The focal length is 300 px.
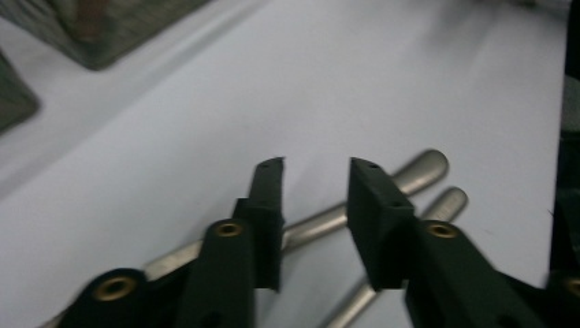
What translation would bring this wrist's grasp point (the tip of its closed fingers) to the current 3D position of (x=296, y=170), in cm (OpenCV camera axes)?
(-0.6, -0.4, 4.6)

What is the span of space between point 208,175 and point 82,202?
5.7 cm

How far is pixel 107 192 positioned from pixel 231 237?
0.334ft

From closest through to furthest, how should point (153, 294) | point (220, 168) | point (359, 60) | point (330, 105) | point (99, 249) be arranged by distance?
point (153, 294) → point (99, 249) → point (220, 168) → point (330, 105) → point (359, 60)

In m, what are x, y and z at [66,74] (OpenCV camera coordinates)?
(-0.130, -0.052, 0.171)

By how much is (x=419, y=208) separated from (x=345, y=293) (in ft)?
0.202

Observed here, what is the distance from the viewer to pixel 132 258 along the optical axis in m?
0.126

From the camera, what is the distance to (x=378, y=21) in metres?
0.243

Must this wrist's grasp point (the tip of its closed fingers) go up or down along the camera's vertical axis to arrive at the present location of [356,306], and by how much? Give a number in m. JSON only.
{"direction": "down", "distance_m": 0.054}

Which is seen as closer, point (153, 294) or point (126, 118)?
point (153, 294)

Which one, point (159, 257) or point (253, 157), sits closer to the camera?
point (159, 257)

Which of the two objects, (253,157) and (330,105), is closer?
(253,157)

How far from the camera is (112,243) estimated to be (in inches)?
5.02

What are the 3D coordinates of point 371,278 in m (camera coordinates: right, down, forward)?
(0.022, 0.031, 0.081)

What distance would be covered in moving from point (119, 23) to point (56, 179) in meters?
0.093

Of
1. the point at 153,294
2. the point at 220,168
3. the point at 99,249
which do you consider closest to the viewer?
the point at 153,294

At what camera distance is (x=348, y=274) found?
13.5cm

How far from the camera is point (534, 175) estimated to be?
0.180m

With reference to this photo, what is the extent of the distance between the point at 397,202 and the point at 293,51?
16.2 cm

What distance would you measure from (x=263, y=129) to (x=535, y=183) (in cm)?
16.6

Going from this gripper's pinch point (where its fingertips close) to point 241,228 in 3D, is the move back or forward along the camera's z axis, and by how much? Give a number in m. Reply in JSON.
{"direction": "back", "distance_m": 0.043}

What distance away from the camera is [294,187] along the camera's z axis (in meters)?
0.154

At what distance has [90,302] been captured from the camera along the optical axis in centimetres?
5.3

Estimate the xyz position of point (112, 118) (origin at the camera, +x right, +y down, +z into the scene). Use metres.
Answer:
(-0.096, -0.025, 0.160)

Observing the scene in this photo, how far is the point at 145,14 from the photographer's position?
0.179m

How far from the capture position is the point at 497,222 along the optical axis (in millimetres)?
160

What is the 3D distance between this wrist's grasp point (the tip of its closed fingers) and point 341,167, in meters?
0.054
